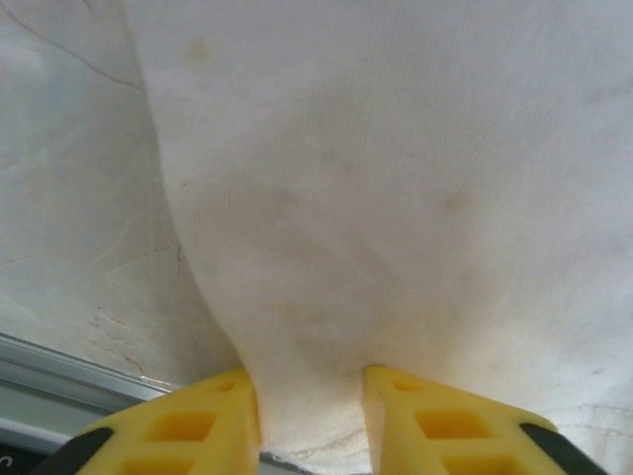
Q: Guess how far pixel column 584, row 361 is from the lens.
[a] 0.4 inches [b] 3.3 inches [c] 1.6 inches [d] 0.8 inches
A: b
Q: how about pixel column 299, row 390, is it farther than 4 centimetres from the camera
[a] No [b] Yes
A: b
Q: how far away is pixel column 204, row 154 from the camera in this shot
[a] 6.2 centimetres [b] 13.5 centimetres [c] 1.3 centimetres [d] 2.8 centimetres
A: a
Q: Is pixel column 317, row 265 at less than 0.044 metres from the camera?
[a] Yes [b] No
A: b
